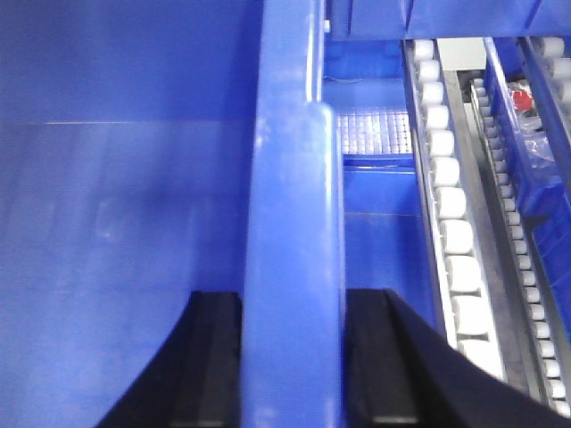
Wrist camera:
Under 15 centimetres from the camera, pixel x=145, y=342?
No.

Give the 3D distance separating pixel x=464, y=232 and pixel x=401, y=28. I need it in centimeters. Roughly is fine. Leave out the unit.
26

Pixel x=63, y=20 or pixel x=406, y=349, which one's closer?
pixel x=406, y=349

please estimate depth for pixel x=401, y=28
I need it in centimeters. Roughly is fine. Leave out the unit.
51

